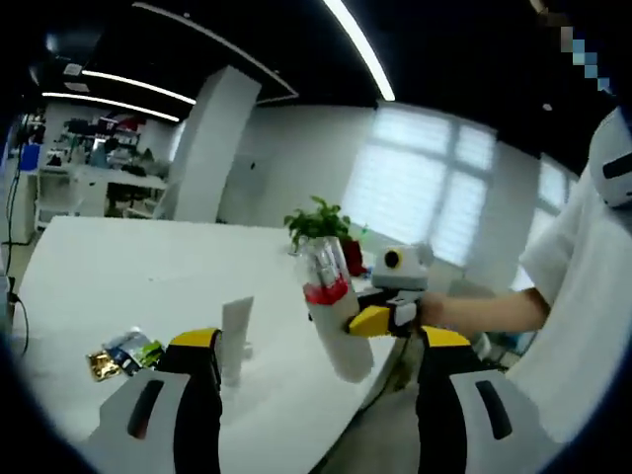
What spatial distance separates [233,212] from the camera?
143.74 inches

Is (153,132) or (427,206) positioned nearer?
(427,206)

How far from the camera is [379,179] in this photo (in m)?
2.496

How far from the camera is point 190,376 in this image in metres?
0.058

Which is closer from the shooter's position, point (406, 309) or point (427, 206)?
point (406, 309)

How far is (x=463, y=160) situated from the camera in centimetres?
199.8

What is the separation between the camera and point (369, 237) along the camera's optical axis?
2553mm

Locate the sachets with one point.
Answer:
[123,353]

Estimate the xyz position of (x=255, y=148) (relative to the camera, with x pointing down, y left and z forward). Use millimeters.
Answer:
(-1588, 1175, 3463)

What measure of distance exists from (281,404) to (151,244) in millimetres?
741

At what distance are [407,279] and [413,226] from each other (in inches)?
89.83

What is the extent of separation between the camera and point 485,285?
6.106 ft

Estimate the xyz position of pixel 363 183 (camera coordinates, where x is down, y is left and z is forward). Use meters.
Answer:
(-0.677, -0.560, 2.592)

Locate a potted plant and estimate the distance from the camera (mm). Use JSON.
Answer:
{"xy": [321, 225], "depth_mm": 1084}

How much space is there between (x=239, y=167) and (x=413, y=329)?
401.2 cm

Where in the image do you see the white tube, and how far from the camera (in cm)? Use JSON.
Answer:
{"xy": [235, 341], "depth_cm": 27.3}

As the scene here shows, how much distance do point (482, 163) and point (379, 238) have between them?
1663 mm

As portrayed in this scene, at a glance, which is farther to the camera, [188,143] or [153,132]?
[153,132]

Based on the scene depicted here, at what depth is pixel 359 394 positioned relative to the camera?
1.173ft

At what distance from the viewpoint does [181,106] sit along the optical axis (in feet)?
13.070
